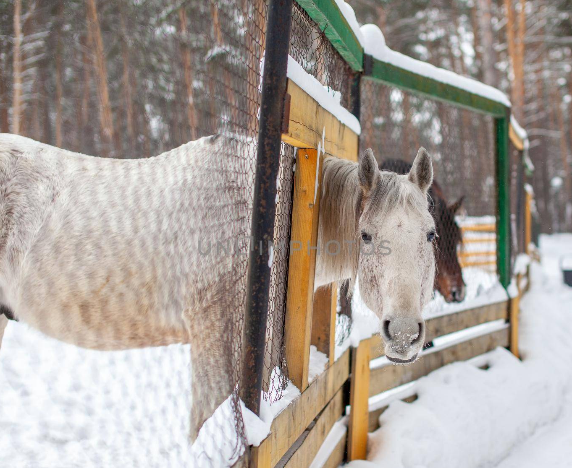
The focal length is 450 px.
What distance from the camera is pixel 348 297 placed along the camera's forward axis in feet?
8.48

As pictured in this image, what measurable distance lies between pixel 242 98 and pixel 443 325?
105 inches

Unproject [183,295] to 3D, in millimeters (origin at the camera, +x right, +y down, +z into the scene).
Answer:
(-489, 297, 2128)

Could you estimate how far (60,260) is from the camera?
217 centimetres

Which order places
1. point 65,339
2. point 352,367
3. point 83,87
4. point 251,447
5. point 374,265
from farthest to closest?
point 83,87 → point 352,367 → point 65,339 → point 374,265 → point 251,447

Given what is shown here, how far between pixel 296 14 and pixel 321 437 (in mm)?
1994

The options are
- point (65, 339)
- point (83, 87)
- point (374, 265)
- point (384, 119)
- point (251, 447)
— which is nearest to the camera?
point (251, 447)

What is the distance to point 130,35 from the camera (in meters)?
7.61

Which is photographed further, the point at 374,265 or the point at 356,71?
the point at 356,71

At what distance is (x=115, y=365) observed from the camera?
11.7 feet

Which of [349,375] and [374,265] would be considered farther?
[349,375]

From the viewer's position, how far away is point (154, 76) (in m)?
6.03

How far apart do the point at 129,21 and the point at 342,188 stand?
7.71 metres

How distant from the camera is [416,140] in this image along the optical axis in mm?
6697

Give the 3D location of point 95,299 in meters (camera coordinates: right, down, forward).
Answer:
(-0.92, 0.32, 2.16)

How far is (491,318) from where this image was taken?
4.08 metres

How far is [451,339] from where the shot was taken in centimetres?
373

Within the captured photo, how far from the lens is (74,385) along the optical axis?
3.40 m

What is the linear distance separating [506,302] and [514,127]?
2237mm

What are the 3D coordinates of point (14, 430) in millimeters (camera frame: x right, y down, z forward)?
(-1803, 1304, 2952)

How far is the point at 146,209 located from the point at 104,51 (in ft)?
28.2

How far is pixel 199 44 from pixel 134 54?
276cm

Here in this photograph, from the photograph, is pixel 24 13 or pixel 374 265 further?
pixel 24 13
